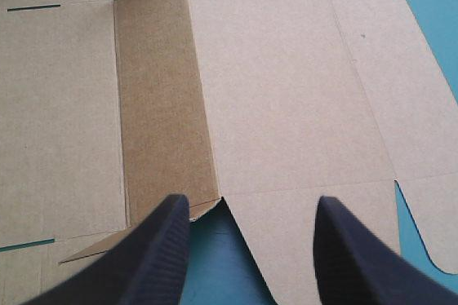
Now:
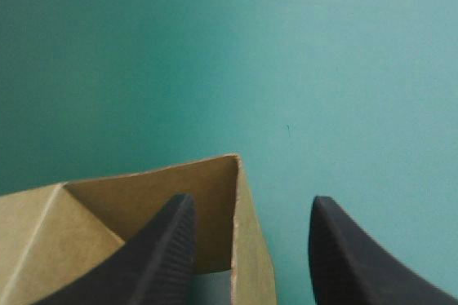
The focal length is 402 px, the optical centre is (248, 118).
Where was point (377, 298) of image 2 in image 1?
on the gripper
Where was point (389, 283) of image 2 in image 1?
on the gripper
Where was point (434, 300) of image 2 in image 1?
on the gripper
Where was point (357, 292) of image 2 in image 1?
on the gripper
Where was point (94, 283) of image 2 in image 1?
on the gripper
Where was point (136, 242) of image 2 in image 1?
on the gripper
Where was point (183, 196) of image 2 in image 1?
on the gripper
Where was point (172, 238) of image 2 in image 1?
on the gripper
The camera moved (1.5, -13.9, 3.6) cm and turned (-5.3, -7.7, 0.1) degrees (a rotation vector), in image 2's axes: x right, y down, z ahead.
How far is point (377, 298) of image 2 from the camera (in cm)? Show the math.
In image 1: it moves with the camera, so can't triangulate
Depth ≈ 7.0 cm
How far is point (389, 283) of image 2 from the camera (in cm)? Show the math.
In image 1: it moves with the camera, so can't triangulate
Depth ≈ 7.6 cm
